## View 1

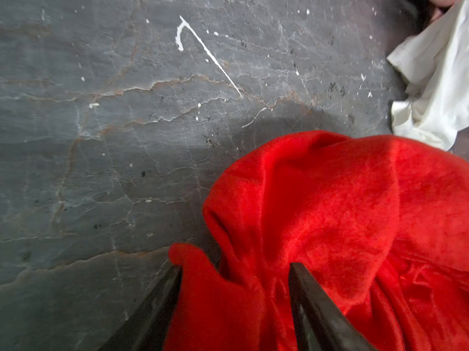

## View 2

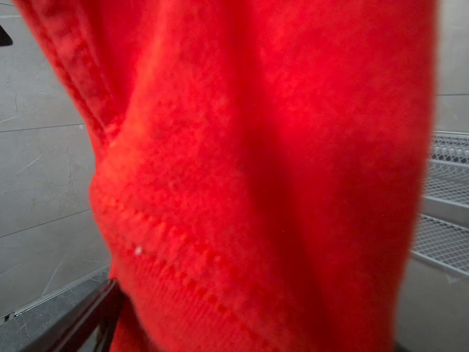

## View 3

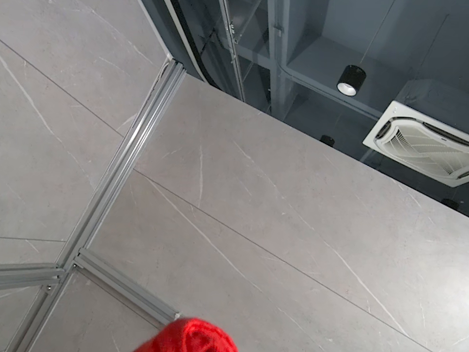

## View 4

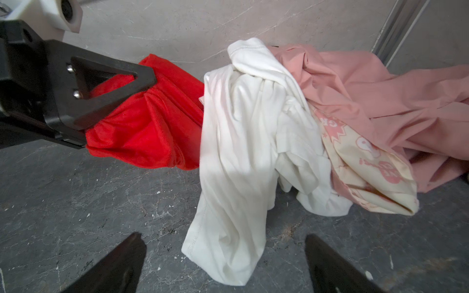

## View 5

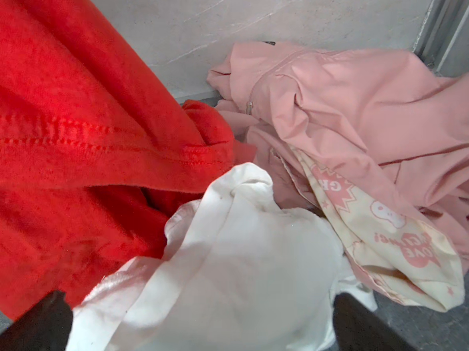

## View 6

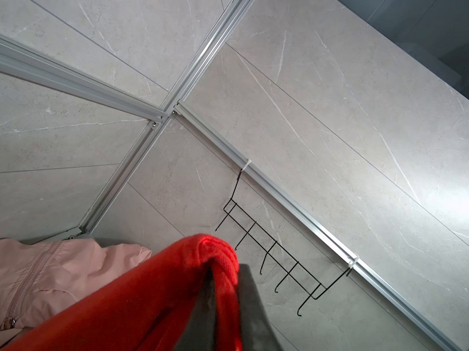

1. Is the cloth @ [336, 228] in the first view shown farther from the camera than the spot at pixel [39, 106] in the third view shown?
no
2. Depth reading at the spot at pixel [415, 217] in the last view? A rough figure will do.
approximately 53 cm
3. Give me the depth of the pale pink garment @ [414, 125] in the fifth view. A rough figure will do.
approximately 29 cm
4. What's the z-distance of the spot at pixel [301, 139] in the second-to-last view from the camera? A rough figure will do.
approximately 26 cm
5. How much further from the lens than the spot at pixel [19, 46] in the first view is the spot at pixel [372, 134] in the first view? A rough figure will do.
approximately 16 cm
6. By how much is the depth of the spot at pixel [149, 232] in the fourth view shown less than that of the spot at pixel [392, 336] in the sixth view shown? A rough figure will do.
29 cm
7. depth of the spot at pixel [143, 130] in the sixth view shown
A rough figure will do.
approximately 57 cm
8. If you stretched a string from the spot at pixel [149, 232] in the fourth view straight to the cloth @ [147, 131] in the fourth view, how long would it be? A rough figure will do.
approximately 19 cm
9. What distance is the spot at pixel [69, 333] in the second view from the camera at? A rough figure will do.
approximately 6 cm
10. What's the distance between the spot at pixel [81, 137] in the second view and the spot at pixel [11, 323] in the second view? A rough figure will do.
approximately 48 cm
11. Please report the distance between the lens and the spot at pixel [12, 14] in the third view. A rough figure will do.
approximately 42 cm
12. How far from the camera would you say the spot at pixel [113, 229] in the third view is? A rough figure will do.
approximately 74 cm
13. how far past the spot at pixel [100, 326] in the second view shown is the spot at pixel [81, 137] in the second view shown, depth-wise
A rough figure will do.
approximately 47 cm
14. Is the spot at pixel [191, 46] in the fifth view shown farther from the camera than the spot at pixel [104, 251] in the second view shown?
no
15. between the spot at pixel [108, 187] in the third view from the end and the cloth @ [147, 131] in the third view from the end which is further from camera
the spot at pixel [108, 187] in the third view from the end
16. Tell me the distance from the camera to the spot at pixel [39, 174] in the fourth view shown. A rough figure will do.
approximately 39 cm
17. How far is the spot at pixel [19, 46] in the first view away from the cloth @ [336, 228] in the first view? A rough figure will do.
approximately 19 cm
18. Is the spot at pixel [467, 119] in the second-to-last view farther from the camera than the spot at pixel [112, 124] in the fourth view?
yes
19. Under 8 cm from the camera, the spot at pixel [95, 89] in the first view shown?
no
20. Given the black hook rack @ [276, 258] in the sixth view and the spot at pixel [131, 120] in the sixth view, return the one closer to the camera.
the spot at pixel [131, 120] in the sixth view
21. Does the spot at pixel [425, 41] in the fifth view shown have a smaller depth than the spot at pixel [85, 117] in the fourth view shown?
no
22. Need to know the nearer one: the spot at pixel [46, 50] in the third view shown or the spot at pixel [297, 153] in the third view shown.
the spot at pixel [46, 50] in the third view shown
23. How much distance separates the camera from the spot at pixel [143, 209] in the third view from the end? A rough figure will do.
approximately 29 cm
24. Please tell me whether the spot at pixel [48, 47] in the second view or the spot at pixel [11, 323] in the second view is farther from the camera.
the spot at pixel [11, 323] in the second view
